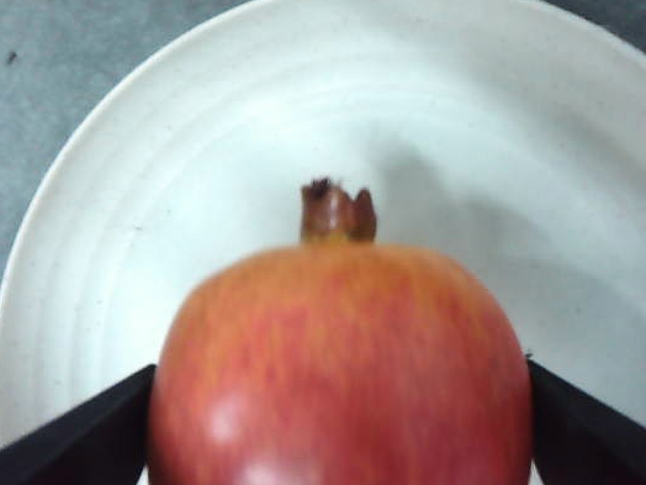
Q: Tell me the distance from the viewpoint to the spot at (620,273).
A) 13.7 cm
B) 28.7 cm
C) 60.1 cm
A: A) 13.7 cm
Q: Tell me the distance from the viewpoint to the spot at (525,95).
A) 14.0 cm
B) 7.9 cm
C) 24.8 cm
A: A) 14.0 cm
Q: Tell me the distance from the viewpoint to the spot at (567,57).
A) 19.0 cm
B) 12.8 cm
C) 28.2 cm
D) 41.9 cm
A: B) 12.8 cm
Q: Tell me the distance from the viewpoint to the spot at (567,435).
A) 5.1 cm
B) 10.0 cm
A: B) 10.0 cm
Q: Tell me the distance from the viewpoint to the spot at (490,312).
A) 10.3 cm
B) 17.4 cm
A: A) 10.3 cm
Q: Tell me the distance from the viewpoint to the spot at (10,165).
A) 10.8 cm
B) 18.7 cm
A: B) 18.7 cm
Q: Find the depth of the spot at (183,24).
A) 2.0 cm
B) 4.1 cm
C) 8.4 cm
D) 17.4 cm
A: D) 17.4 cm
